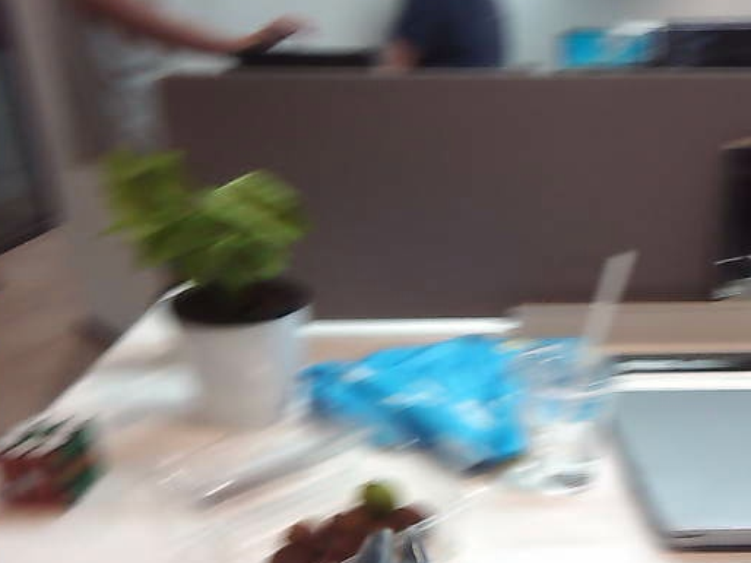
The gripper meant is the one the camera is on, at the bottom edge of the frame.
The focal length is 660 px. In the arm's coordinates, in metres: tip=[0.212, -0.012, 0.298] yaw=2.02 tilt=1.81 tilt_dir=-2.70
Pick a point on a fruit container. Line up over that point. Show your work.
Fruit container: pixel (341, 540)
Going straight down, the gripper lands: below the image
Gap right in the image ≈ -0.080 m
Gap up in the image ≈ 0.325 m
Image right, in the arm's axes = (cos(yaw), sin(yaw)) = (cos(2.02), sin(2.02)) = (-0.434, 0.901)
Image up, in the arm's axes = (-sin(yaw), cos(yaw)) = (-0.901, -0.434)
Move = gap right * image right + gap up * image up = -0.080 * (-0.434, 0.901) + 0.325 * (-0.901, -0.434) = (-0.258, -0.213) m
Goal = tip + move = (0.212, -0.012) + (-0.258, -0.213) = (-0.046, -0.225) m
Length of the move = sqrt((-0.258)^2 + (-0.213)^2) = 0.335 m
Lined up before the move (within 0.02 m)? 0.335 >= 0.02, so no
